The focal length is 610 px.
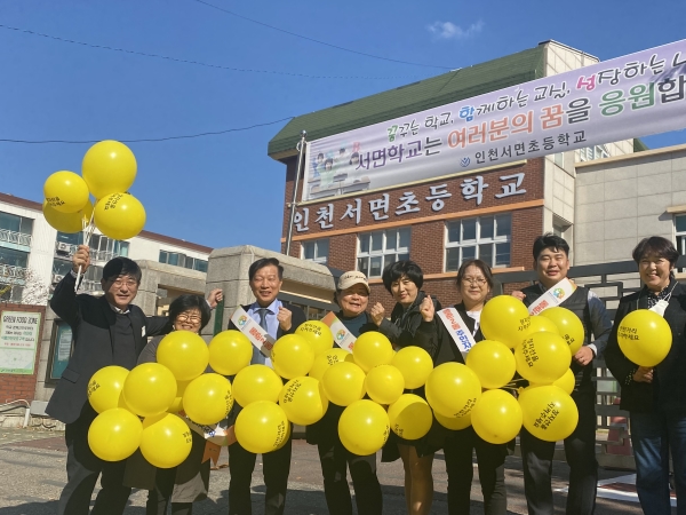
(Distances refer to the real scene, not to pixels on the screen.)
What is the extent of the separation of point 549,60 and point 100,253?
3384cm

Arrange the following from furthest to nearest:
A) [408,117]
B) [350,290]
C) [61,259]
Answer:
[61,259] → [408,117] → [350,290]

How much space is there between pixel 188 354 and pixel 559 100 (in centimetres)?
692

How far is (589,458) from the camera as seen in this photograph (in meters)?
3.24

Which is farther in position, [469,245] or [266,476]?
[469,245]

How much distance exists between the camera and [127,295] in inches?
135

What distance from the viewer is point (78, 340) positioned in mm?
3302

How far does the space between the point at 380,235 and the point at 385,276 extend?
17385mm

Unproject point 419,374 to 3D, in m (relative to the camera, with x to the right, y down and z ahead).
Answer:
(0.39, 0.59, 3.05)

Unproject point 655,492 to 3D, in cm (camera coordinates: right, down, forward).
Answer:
(155, 116, 293)

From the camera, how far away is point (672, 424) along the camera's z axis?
9.57 feet

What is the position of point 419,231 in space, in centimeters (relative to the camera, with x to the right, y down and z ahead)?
(250, -84, 2000)

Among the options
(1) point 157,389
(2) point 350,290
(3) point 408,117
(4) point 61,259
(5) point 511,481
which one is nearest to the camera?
(1) point 157,389

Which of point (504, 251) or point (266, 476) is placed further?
point (504, 251)

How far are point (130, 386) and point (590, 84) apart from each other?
7318 millimetres

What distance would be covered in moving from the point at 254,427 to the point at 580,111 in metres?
6.89

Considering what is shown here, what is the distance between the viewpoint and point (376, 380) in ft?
9.82

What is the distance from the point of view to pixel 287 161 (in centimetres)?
2505

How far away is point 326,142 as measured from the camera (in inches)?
414

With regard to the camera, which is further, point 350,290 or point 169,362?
point 350,290

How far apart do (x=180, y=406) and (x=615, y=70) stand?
722 centimetres

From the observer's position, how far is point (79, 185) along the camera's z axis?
139 inches

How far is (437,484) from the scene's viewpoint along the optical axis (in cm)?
563
